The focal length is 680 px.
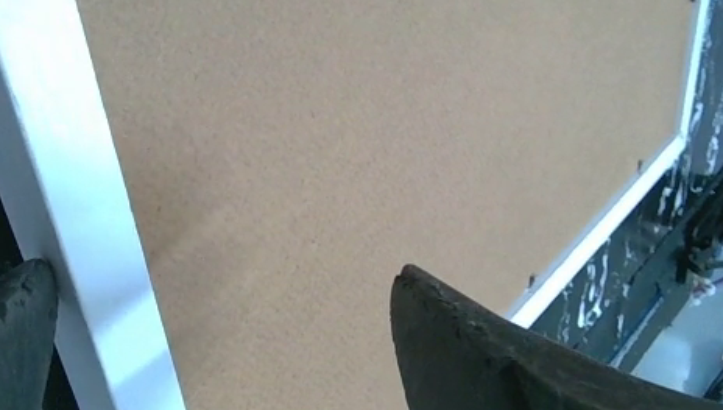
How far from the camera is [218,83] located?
0.187 meters

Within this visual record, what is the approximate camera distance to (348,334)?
0.888ft

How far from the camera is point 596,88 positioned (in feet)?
1.301

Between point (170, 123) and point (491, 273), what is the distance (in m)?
0.221

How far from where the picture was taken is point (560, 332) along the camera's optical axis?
1.617 feet

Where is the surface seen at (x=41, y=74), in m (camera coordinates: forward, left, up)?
(0.122, 0.062, 0.026)

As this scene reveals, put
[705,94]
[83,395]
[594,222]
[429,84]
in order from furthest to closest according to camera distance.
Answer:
[705,94] → [594,222] → [429,84] → [83,395]

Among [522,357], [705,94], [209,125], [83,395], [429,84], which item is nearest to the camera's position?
[522,357]

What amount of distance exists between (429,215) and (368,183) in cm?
4.9

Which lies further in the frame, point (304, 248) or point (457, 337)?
point (304, 248)

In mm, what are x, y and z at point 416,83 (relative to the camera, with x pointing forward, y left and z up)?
(263, -20, 46)

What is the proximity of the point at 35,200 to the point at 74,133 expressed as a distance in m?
0.017

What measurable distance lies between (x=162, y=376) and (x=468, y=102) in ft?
0.594

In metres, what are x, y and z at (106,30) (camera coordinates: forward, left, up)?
(0.154, 0.061, 0.042)

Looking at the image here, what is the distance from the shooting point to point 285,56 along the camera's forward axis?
20.5 centimetres

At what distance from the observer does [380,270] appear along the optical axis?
0.277m

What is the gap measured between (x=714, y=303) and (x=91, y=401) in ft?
2.746

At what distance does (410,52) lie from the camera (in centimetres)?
25.5

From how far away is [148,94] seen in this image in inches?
6.64

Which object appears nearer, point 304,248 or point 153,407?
point 153,407

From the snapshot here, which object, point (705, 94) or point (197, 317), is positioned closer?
point (197, 317)

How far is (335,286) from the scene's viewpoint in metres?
0.256

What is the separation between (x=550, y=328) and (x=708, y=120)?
0.862 ft
